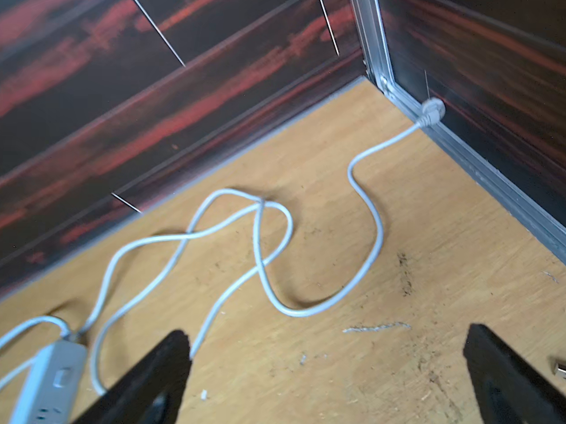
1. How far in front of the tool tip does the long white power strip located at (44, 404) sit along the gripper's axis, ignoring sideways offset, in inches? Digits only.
4.7
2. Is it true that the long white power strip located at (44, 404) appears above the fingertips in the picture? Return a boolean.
False
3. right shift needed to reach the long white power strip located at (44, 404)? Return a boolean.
False
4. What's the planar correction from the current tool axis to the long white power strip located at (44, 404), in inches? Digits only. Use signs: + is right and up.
-11.9, -10.5
